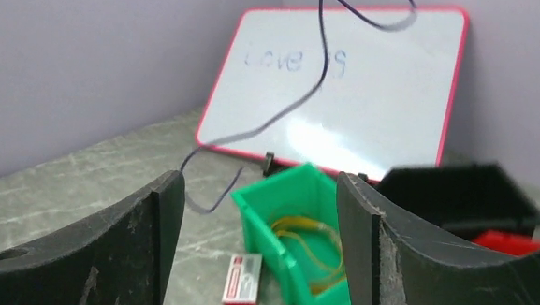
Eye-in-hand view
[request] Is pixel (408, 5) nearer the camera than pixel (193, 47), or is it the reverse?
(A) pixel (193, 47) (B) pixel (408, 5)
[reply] (B)
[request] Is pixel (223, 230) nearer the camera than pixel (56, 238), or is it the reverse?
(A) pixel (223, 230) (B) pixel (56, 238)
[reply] (B)
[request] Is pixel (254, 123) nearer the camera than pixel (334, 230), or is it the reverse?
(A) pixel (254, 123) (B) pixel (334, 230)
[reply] (B)
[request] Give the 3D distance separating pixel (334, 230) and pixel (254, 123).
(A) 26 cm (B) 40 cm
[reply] (A)
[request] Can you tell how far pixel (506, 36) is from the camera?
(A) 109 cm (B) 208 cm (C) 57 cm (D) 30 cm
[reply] (C)
